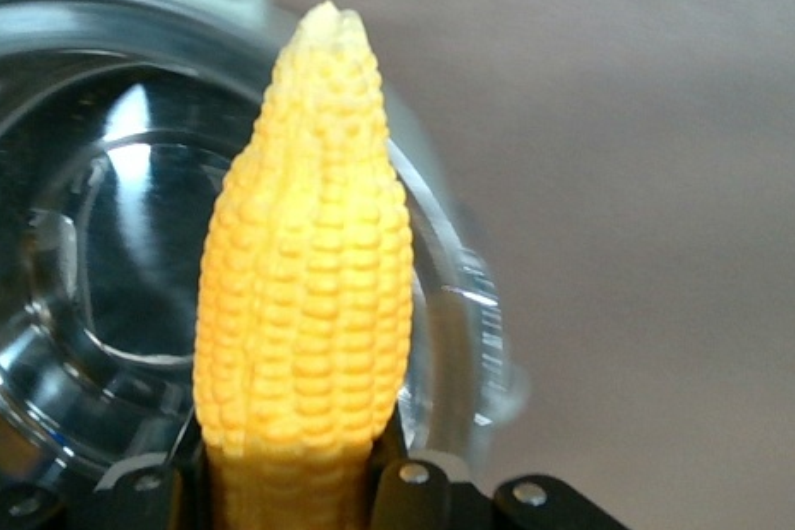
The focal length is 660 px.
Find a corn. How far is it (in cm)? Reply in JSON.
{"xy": [305, 320], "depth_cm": 12.1}
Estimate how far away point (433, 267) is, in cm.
18.6
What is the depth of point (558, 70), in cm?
30.1
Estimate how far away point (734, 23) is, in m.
0.292
